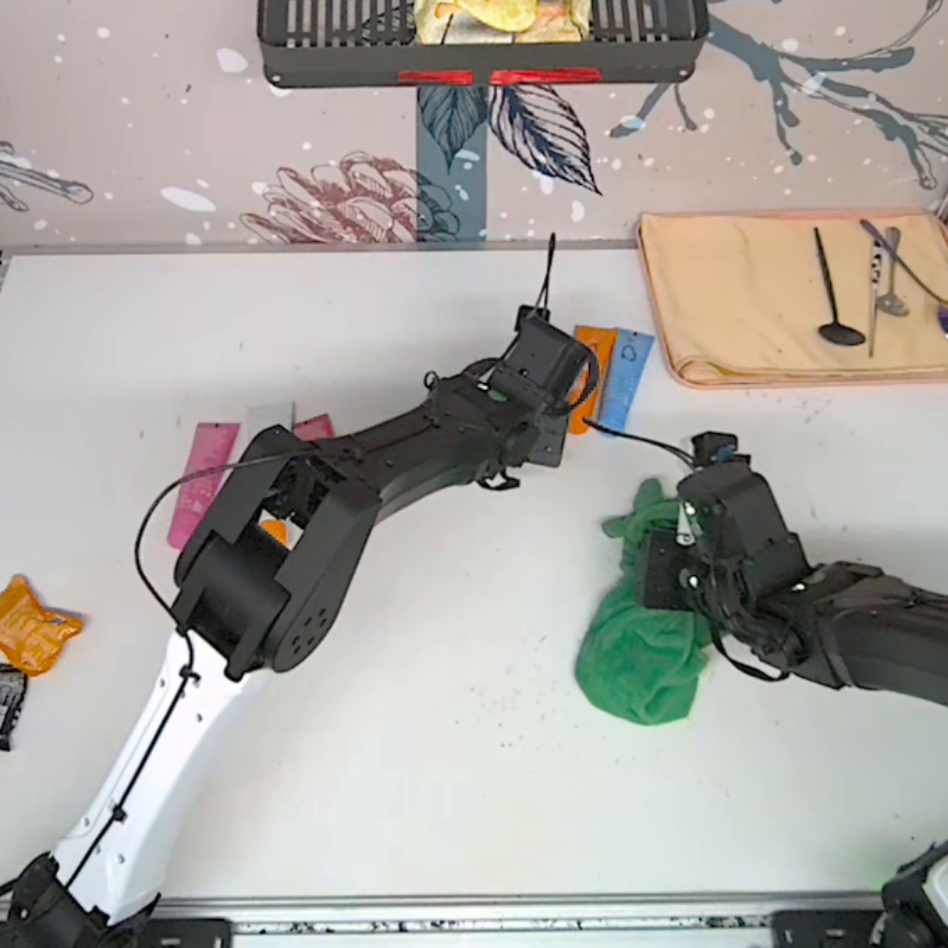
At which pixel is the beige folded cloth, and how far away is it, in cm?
(738, 297), 118.3 cm
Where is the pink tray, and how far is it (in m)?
(842, 297), 1.175 m
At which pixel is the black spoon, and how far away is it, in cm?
(840, 333), 113.5 cm
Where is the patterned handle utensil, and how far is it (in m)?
(879, 247), 1.224 m
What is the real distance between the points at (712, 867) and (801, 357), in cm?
53.6
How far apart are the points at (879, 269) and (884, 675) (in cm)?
71.0
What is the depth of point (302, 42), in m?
0.947
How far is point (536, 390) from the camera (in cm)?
84.1
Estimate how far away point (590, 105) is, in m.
1.157
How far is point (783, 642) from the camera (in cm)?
67.1
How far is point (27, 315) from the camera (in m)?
1.183
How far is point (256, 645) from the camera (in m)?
0.605
